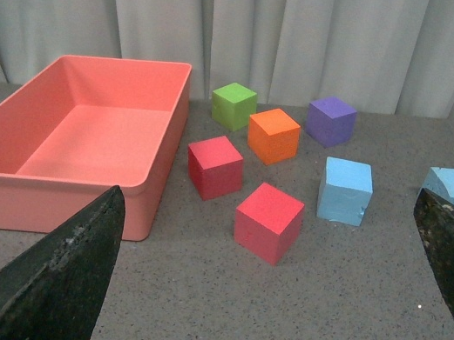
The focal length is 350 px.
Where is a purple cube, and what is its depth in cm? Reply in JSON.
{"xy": [331, 118], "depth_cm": 58.2}
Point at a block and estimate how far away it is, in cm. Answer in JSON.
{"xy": [268, 217], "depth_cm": 39.3}
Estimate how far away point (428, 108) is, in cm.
71.5
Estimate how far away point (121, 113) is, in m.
0.668
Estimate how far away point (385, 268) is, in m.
0.410
